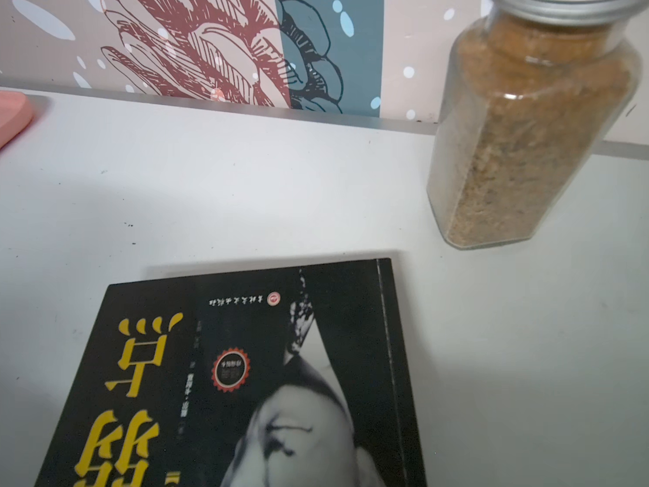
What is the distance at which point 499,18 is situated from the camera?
0.358 ft

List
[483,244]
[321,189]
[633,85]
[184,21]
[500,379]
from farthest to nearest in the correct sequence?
[184,21], [321,189], [483,244], [500,379], [633,85]

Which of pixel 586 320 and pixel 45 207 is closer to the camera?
pixel 586 320

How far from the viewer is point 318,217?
0.20 m

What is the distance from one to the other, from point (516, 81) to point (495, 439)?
0.430ft

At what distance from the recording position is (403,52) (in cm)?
25.3

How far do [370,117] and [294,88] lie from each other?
0.08 meters

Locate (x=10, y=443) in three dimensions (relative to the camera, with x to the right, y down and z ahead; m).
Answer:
(-0.152, 0.090, 0.143)

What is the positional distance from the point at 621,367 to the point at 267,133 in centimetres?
28.9

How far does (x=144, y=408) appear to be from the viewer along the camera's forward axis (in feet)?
0.43

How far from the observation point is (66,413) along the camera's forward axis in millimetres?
133

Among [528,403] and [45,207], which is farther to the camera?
[45,207]

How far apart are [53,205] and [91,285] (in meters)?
0.10

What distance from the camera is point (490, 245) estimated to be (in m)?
0.17

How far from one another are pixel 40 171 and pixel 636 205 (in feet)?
1.51

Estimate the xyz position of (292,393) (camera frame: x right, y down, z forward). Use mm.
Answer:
(-13, 60, 125)

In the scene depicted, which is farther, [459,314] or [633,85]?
[459,314]

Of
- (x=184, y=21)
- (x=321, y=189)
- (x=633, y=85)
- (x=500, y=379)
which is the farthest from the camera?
(x=184, y=21)

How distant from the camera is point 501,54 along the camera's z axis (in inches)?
4.37

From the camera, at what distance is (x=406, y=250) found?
17.7cm

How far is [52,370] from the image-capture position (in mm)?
161

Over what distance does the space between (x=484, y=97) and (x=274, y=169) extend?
169 mm

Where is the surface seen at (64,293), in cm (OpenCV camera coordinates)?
(-16.4, 3.0, 18.9)
